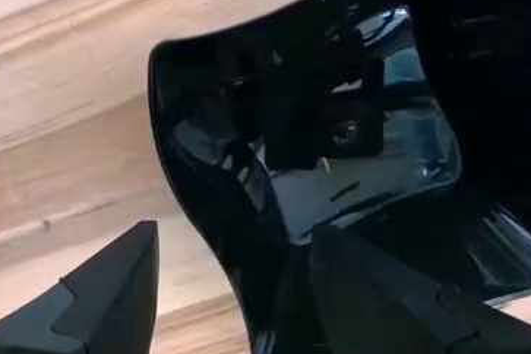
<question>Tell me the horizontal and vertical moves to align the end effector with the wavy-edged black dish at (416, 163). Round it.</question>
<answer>5 cm to the right; 1 cm up.</answer>
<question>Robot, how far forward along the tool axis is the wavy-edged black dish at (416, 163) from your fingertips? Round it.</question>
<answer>2 cm.</answer>
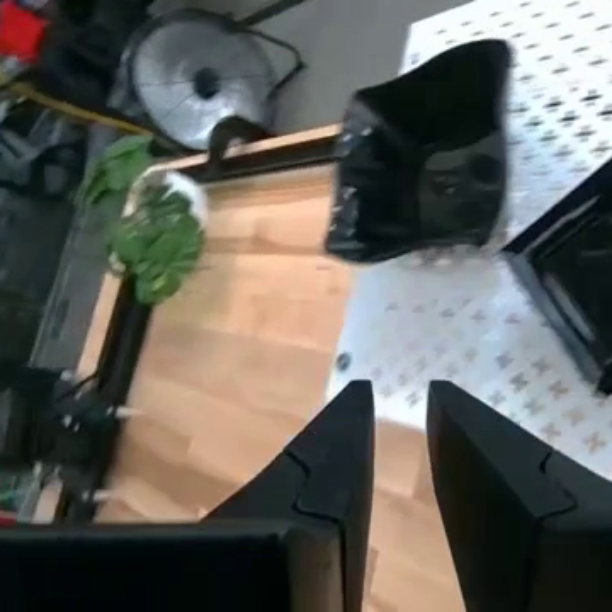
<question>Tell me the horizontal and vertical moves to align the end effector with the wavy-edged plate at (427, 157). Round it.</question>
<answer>2 cm to the right; 3 cm up.</answer>
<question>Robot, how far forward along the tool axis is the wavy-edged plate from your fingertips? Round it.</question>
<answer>18 cm.</answer>
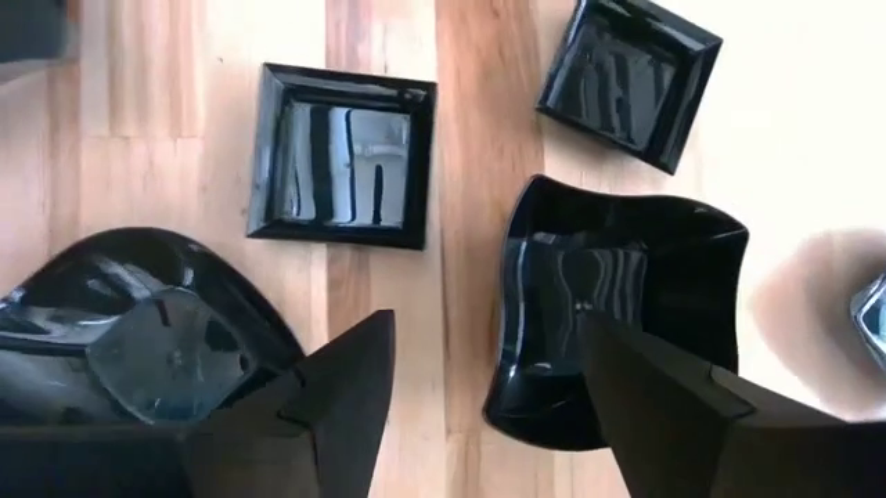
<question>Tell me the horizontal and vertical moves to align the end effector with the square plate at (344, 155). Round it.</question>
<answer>5 cm to the left; 3 cm up.</answer>
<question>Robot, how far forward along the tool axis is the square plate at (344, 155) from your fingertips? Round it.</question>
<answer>7 cm.</answer>
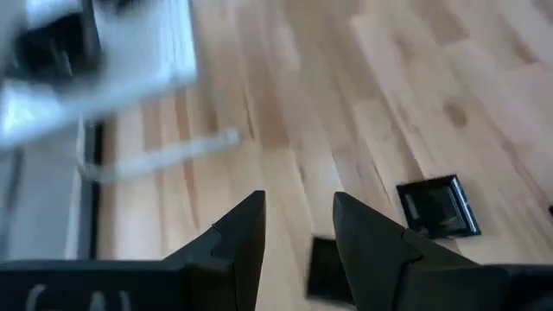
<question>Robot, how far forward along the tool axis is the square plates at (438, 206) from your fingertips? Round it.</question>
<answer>16 cm.</answer>
